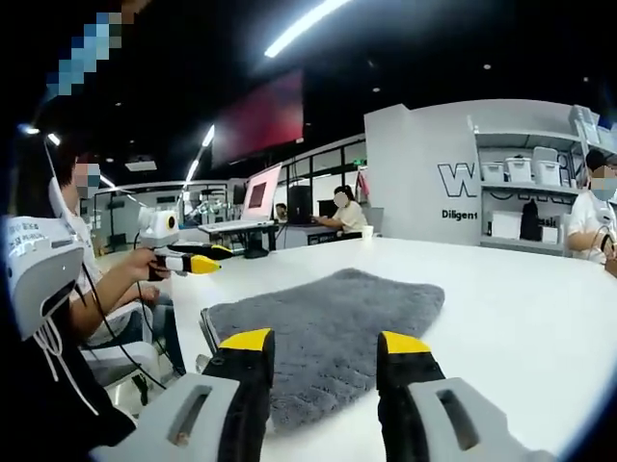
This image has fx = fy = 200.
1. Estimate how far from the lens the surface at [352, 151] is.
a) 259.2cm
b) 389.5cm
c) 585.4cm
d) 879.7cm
b
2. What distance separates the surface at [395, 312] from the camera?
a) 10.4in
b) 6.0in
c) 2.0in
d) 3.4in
a
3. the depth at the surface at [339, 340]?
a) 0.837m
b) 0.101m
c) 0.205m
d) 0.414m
c
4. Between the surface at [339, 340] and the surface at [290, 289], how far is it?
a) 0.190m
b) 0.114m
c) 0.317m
a
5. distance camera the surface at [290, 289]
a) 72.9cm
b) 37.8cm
b
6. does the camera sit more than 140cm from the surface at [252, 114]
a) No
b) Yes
a
